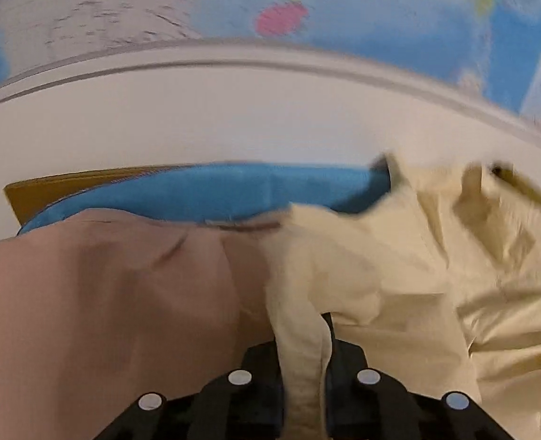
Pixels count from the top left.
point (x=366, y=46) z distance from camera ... 17.7 cm
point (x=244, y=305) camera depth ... 14.7 cm
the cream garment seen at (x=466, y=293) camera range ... 18.0 cm
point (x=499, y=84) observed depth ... 18.6 cm
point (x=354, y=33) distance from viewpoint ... 17.0 cm
